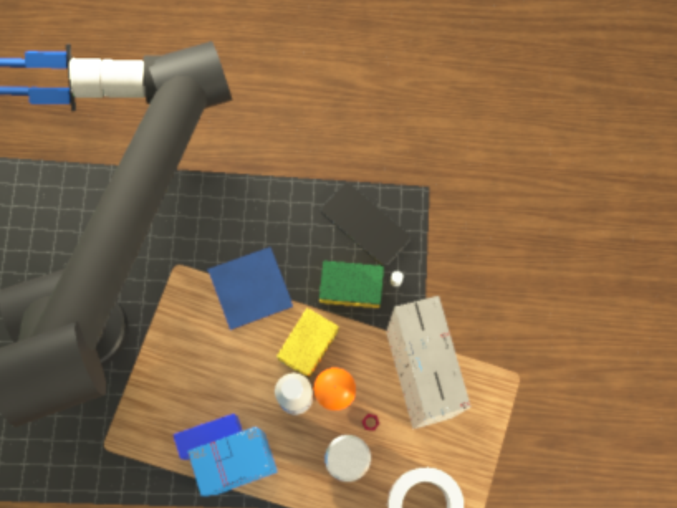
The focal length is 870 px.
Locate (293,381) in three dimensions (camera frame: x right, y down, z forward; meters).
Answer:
(-0.064, 0.186, 1.272)

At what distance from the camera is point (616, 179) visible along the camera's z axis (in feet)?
7.401

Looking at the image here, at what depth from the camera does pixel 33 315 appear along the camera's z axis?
3.862 feet

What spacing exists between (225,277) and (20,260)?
0.325 metres

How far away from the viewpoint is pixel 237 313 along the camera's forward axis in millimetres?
1427

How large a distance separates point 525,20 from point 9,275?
1546mm

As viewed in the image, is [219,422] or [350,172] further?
[350,172]

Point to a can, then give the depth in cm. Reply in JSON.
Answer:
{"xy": [348, 459], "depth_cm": 125.2}

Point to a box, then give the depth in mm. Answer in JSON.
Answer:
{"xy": [232, 462], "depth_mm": 1213}

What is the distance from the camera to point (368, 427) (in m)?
1.370

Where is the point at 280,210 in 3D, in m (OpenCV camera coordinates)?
(-0.095, -0.071, 1.479)

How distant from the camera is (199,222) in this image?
147.2cm

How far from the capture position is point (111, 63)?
1.424 meters

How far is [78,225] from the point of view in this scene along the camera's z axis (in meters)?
1.470

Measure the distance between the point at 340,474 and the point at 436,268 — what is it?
1014mm

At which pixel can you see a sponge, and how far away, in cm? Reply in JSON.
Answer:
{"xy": [351, 283], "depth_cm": 141.4}

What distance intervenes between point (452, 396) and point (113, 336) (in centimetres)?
54.6

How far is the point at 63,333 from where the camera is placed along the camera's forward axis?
1.086 m
